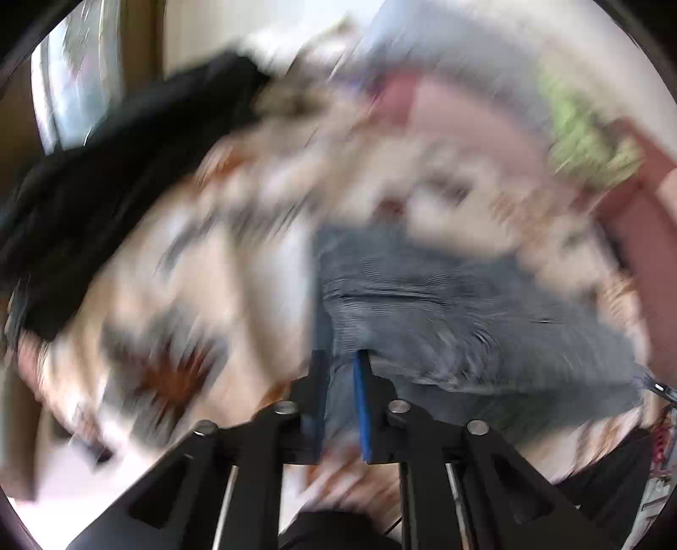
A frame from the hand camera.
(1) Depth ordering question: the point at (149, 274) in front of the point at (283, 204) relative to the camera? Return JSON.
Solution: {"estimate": true}
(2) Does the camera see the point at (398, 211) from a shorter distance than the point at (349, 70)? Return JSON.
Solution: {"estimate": true}
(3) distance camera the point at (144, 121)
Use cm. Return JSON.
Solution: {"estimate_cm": 23.7}
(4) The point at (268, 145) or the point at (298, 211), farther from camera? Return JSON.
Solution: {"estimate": "point at (268, 145)"}
